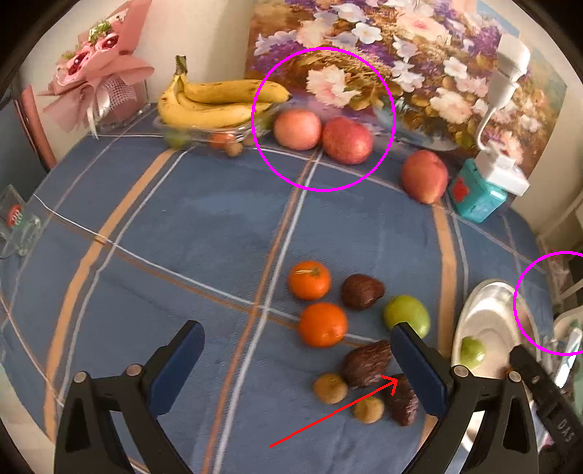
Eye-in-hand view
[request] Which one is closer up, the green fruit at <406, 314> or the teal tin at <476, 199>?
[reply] the green fruit
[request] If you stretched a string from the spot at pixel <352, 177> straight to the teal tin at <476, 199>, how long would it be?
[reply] approximately 8.2 inches
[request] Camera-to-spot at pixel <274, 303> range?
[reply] approximately 7.9 inches
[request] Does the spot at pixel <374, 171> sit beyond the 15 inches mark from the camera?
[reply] no
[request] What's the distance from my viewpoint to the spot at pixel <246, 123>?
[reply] approximately 10.0 inches
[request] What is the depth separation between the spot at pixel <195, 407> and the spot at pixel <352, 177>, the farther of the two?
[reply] approximately 5.8 inches
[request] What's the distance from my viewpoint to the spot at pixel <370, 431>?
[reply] approximately 5.9 inches
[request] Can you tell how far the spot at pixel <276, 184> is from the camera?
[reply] approximately 10.6 inches
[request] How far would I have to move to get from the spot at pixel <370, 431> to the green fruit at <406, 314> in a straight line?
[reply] approximately 4.5 inches
